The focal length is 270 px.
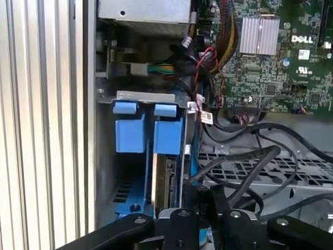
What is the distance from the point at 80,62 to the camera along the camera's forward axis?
343 mm

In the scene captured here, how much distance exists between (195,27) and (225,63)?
7.1cm

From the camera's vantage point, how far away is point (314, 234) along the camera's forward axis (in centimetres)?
8.6

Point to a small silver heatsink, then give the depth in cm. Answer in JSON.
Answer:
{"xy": [259, 35], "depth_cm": 31.1}

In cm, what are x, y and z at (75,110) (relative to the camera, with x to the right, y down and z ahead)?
(-11.8, -1.9, 35.6)

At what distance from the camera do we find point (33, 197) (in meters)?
0.382

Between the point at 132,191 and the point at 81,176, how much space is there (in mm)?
112

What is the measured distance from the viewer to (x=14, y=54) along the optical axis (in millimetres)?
341

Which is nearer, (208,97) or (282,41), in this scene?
(208,97)

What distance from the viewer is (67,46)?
1.112 ft

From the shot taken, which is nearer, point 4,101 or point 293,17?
point 293,17

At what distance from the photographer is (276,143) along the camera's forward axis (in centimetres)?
36.5

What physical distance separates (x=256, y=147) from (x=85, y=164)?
9.59 inches

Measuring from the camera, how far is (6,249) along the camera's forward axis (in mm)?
400

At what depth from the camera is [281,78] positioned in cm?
32.9

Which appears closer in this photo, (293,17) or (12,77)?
(293,17)

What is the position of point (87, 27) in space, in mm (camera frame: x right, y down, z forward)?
(-53, -66, 181)

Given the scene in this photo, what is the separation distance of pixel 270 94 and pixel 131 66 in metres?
0.185
